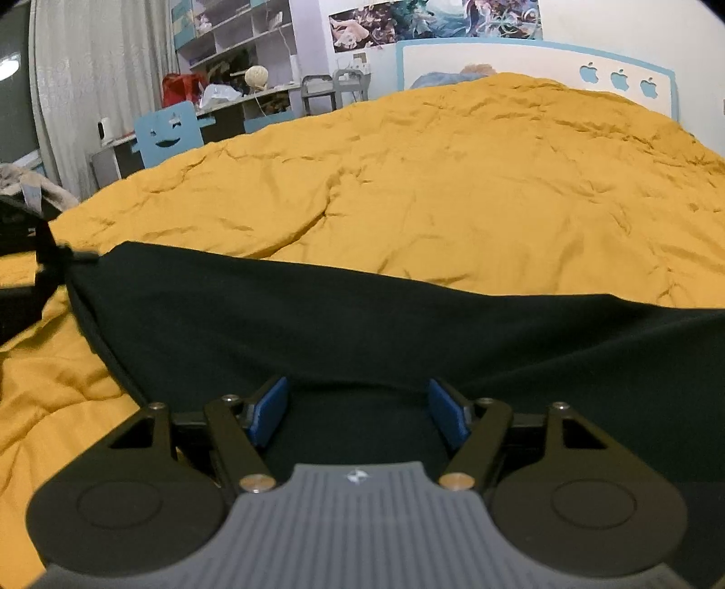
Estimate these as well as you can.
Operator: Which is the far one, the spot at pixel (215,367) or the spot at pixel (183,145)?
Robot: the spot at pixel (183,145)
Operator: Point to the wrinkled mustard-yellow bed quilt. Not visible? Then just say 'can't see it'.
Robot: (452,181)
